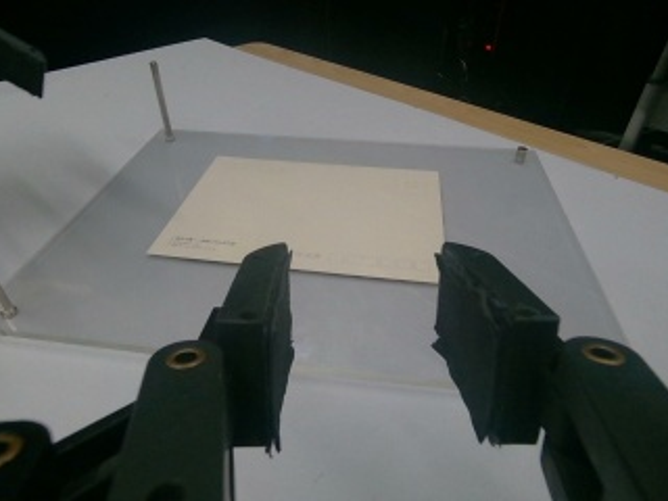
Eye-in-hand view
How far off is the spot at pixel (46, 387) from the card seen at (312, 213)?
About 7.3 inches, straight-line.
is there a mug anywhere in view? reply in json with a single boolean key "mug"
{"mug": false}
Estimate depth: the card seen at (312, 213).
Depth: 12.6 inches.
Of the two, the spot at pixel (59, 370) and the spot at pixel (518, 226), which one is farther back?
The spot at pixel (518, 226) is further.
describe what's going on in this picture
a dark two-fingered gripper is open over a white surface, facing a clear or greyish sheet with metal posts near its corners. a cream card with some faint small writing along its near edge lies on the sheet. behind it there's a strip of wood and a dark background with a small red light.
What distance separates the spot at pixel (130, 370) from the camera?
I'd say 8.4 inches.
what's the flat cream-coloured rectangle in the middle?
a piece of card or thick paper
